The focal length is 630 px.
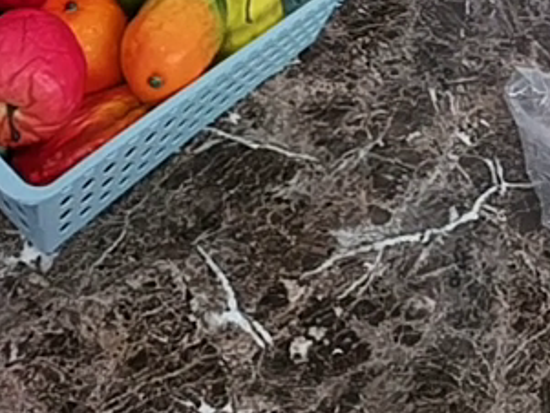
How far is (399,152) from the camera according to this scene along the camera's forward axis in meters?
0.448

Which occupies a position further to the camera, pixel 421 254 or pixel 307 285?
pixel 421 254

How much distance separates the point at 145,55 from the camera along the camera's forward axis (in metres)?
0.308

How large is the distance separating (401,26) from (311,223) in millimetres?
222

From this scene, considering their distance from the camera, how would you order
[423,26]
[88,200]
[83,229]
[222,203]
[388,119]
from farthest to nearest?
1. [423,26]
2. [388,119]
3. [222,203]
4. [83,229]
5. [88,200]

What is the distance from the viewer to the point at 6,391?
298mm

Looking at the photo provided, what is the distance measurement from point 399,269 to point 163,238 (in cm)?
15.1

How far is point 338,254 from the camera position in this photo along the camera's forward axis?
1.290 feet

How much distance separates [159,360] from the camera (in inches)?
12.99

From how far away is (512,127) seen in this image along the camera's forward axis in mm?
497

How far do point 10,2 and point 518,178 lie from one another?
383 millimetres

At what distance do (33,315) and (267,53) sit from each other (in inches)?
8.37

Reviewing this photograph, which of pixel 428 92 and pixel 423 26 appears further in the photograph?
pixel 423 26

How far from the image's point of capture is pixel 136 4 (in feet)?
1.226

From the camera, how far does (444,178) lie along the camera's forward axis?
44.8cm

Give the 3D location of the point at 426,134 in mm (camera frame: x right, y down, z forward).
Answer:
(115, -54, 464)

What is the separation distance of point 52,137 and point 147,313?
4.24 inches

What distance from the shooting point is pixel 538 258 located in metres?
0.436

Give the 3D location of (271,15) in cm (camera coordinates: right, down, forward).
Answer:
(-0.4, -12.6, 40.4)

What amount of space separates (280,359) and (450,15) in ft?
1.208

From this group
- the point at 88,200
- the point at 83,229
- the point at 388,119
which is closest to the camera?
the point at 88,200

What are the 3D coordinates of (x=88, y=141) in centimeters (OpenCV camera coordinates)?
(-9.6, -3.1, 31.2)
